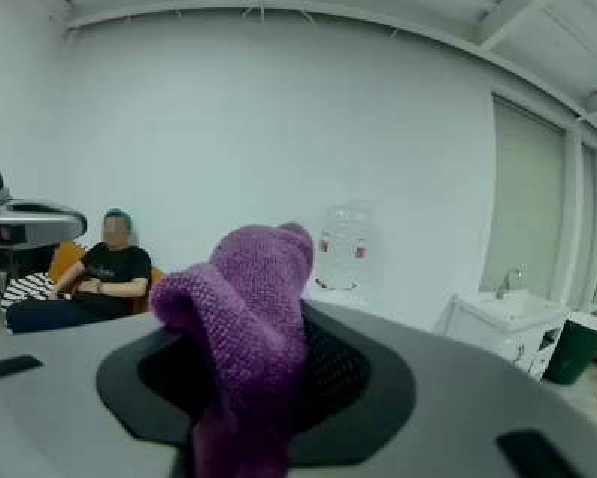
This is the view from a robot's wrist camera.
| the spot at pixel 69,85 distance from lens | 121.0 cm |
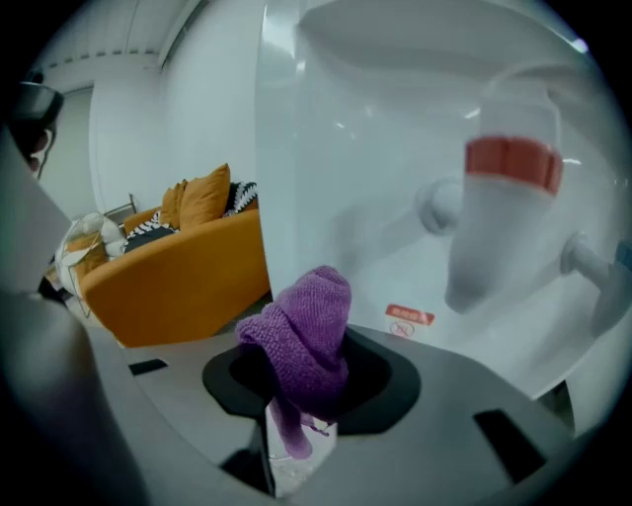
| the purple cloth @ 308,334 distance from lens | 7.3 cm |
